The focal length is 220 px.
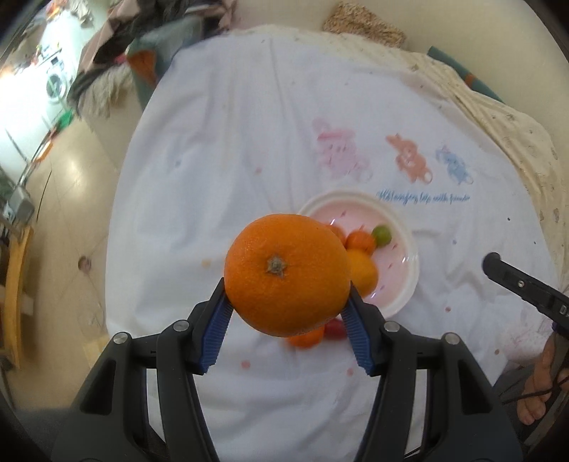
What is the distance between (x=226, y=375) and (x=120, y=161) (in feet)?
2.992

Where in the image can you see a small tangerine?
[307,338]

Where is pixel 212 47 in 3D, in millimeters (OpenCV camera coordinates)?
(-208, -513, 439)

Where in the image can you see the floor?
(63,220)

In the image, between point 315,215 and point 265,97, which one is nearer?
point 315,215

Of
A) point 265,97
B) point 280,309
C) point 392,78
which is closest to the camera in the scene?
point 280,309

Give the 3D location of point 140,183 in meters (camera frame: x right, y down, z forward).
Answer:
(-0.226, -0.069, 0.281)

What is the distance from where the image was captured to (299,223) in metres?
0.096

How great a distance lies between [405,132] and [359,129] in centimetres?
14.4

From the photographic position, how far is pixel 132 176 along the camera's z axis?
0.920 feet

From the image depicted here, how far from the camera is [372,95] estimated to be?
513 mm

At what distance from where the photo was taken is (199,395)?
0.170 meters

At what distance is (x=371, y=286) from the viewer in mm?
237

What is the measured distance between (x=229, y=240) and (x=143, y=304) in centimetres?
13.8

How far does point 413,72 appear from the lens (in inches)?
23.65

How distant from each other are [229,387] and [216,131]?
39.2cm

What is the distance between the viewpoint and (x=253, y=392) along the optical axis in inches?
7.35

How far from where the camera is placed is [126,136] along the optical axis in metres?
0.595

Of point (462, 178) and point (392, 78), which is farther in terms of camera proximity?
point (392, 78)
